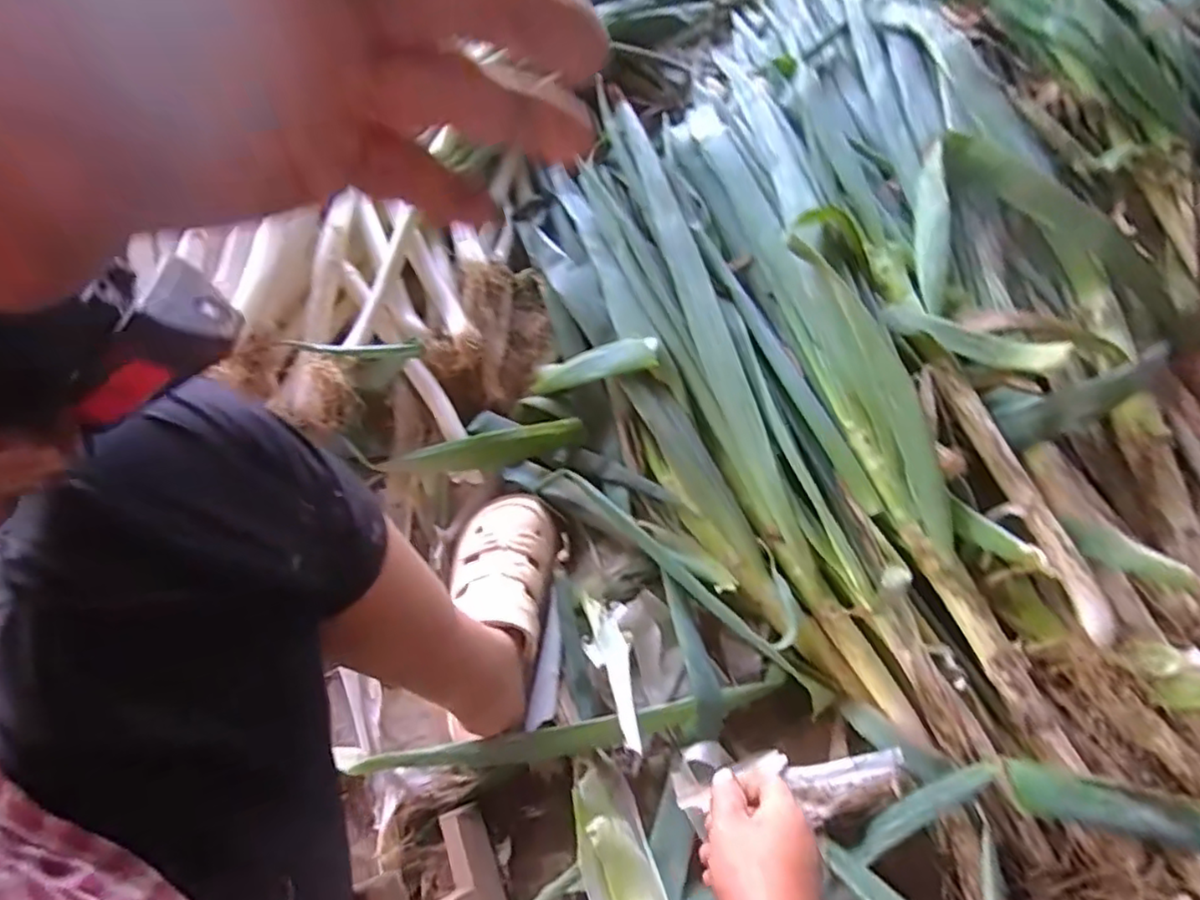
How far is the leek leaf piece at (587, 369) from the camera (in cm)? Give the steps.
Opposite edges: (531, 384), (661, 351)
True span ≈ 14.5 cm
Span in the image = √((661 − 531)² + (384 − 351)²) = 134 px
Focal length ≈ 620 px
Depth = focal length × true span ÷ span in the image = 620 × 14.5 ÷ 134 = 67.1 cm
